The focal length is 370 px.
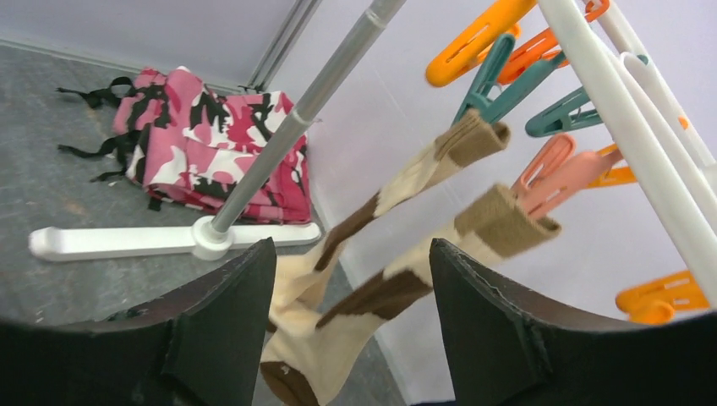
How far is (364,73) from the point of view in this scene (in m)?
0.65

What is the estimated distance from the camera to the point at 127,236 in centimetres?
42.8

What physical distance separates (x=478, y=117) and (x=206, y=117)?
52.9 cm

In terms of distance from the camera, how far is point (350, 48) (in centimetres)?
30.7

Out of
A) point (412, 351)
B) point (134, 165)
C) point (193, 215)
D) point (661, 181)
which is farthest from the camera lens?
point (412, 351)

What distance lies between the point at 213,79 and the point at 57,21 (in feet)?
0.89

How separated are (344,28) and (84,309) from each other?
0.59 m

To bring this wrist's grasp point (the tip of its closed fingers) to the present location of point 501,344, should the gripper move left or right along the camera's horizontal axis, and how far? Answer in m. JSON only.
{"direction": "right", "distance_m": 0.032}

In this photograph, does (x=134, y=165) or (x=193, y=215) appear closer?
(x=134, y=165)

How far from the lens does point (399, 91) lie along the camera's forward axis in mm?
597

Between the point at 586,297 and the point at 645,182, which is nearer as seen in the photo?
the point at 645,182

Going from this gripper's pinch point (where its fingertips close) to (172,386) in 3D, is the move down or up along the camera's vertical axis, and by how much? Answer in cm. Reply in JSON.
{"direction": "down", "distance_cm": 1.6}

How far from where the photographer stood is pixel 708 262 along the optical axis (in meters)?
0.13

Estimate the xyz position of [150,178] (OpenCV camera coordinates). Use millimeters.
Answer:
(-268, -34, 473)

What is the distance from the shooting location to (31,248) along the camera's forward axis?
380 millimetres

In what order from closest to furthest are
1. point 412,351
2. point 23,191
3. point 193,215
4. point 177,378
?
point 177,378 → point 23,191 → point 193,215 → point 412,351

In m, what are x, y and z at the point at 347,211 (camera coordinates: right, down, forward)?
(-0.016, 0.013, 0.678)

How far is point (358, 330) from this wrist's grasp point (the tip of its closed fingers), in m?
0.10

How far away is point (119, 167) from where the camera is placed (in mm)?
492

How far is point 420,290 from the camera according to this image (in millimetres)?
197

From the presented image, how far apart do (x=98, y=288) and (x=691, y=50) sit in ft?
2.20

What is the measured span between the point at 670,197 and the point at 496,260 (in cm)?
7.5

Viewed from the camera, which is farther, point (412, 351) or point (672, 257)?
point (412, 351)

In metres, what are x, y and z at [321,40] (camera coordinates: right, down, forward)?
(-0.068, -0.321, 0.712)

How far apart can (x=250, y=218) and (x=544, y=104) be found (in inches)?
17.32

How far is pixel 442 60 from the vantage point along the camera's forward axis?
197 millimetres

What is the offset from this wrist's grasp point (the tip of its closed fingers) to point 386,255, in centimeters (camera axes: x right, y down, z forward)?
(5.3, 7.1, 47.2)
